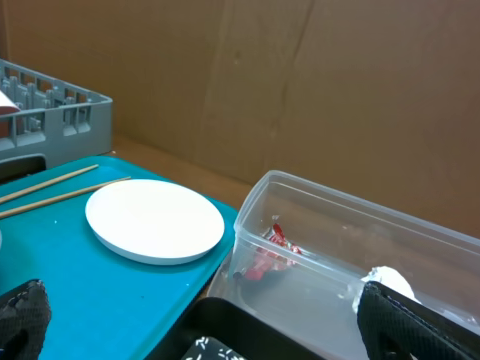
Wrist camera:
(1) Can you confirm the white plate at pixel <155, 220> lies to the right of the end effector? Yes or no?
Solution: no
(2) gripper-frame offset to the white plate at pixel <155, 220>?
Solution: left by 0.067 m / down by 0.169 m / forward by 0.314 m
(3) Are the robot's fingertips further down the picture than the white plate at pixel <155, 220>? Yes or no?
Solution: yes
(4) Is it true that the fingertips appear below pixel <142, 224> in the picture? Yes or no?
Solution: yes
